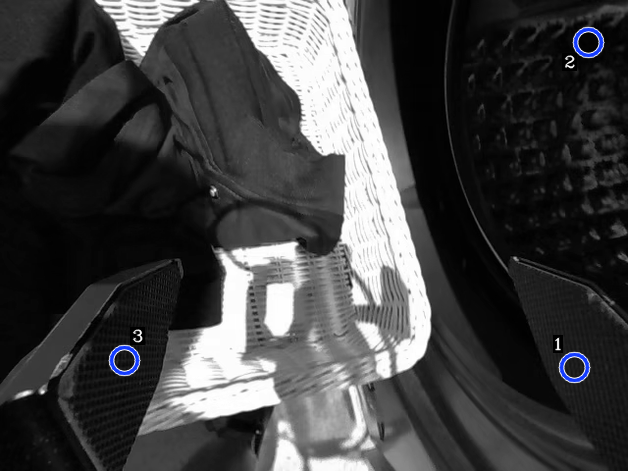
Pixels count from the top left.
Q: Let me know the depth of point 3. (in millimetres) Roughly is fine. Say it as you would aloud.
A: seventy-five millimetres
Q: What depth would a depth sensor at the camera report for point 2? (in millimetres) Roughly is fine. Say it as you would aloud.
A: four hundred fifty-three millimetres
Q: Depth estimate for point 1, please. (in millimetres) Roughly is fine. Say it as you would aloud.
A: eighty-two millimetres
